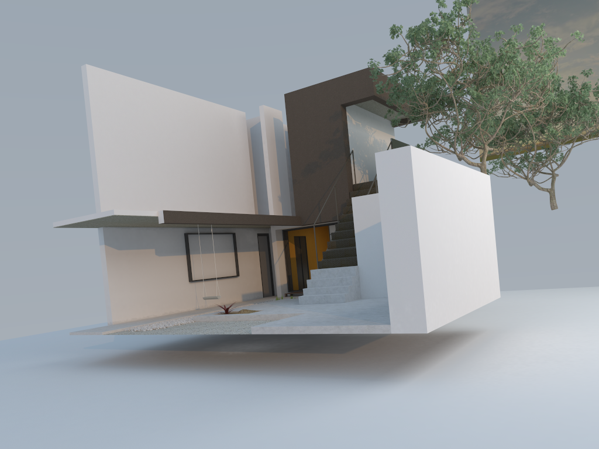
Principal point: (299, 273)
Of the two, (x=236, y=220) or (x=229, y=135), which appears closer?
(x=236, y=220)

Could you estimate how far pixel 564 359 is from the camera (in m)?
7.14

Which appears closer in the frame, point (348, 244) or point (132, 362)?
point (132, 362)

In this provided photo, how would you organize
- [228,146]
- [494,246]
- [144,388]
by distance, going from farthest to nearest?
[228,146] → [494,246] → [144,388]

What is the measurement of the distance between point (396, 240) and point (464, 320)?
607cm

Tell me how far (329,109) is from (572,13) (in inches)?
533

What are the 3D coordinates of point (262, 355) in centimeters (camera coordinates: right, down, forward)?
(-70, 155, 972)

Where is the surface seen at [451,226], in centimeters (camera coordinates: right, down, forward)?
(224, -69, 762)

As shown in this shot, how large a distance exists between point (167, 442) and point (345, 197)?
9.76 m

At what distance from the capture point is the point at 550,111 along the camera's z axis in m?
15.8

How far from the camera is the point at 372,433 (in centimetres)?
488

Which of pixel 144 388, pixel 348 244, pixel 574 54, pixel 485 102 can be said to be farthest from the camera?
pixel 574 54

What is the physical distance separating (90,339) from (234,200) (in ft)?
19.5

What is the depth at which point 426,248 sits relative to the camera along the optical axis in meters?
6.65

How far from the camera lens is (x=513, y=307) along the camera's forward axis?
13.3m

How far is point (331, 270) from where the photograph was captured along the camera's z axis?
1159cm

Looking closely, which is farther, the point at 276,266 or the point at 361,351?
the point at 276,266

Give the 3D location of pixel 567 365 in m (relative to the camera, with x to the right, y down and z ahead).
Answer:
(3.50, 1.21, 6.76)

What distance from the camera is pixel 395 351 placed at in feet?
29.1

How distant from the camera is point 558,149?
17.1 metres

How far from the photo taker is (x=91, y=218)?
32.7 feet

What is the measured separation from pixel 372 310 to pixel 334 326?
5.48 ft

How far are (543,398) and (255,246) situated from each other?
37.7 feet
